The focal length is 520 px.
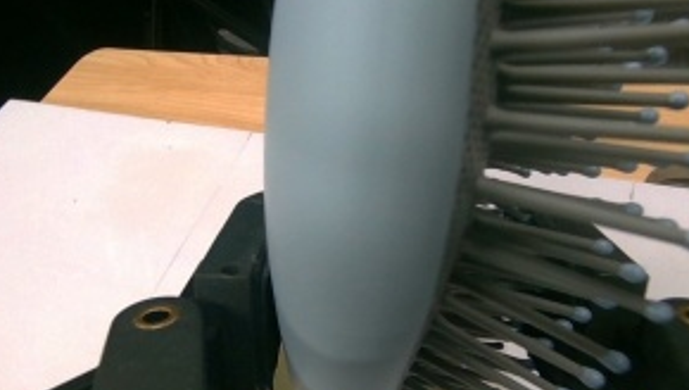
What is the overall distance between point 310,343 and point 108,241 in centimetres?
30.7

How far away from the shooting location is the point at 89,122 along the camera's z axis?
0.430 meters

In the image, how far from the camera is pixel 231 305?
7.8 cm

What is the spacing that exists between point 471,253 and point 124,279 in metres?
0.288

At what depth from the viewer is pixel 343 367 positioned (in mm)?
72

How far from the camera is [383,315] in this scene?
0.215 feet

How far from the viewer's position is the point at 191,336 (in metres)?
0.069

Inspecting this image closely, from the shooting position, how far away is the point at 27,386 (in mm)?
286

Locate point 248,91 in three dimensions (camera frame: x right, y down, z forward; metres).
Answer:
(-0.079, -0.085, 0.432)

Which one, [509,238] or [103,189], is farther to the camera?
[103,189]

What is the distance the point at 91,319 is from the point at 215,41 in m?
1.387

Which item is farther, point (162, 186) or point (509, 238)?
point (162, 186)

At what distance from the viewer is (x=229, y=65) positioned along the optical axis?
46.4 centimetres

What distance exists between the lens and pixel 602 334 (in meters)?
0.076

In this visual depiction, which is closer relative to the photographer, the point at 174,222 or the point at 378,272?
the point at 378,272

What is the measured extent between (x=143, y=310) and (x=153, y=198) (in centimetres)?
29.8

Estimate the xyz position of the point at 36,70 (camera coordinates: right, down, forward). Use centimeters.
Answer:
(-73.2, -29.6, 125.1)

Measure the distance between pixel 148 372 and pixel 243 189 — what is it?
10.93 inches

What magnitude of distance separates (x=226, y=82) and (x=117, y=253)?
0.604 feet

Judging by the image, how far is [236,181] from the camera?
342mm

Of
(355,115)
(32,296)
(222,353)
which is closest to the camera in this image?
(355,115)

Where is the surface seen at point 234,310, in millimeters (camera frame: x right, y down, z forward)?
(-17, 17, 78)

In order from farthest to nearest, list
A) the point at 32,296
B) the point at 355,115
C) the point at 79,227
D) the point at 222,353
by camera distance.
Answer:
the point at 79,227, the point at 32,296, the point at 222,353, the point at 355,115
